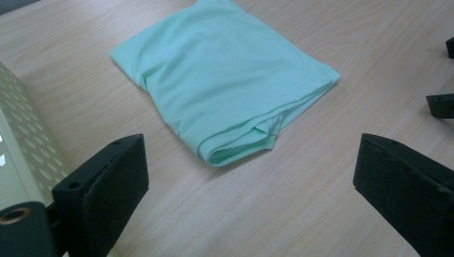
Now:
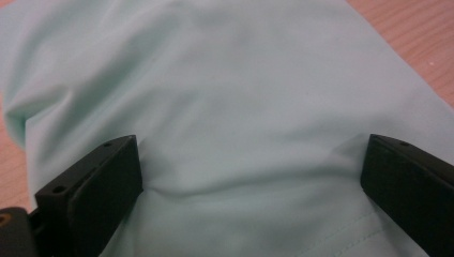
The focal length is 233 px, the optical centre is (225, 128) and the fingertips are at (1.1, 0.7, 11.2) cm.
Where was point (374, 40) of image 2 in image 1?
[277, 36]
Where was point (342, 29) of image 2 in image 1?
[262, 33]
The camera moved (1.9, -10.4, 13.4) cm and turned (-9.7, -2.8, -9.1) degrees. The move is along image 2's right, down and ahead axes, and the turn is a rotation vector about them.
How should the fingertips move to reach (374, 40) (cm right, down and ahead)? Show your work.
Match in image 1: (277, 36)
Lens distortion: small
With the camera's turn undone = (277, 36) rotated by (9.7, 2.8, 9.1) degrees = (313, -3)
Parallax in x = 313 - 374 = -61 px
Pixels from centre = 313 - 225 = 88 px
Depth = (focal length * move right - pixels from centre * move ahead) / parallax = (233 * 1.9 - 88 * 13.4) / (-61) = (442.7 - 1179.2) / (-61) = -736.5 / (-61) = 12.1 cm
Right of the camera = (x - centre x) * depth / focal length = (374 - 225) * 12.1 / 233 = 7.7 cm
Down from the camera = (y - centre y) * depth / focal length = (40 - 128) * 12.1 / 233 = -4.6 cm
Offset = (right, down, depth) - fingertips = (7.7, -4.6, 12.1) - (1.1, 0.7, 11.2) = (6.6, -5.3, 0.9) cm
Is that point where the fingertips would close? no
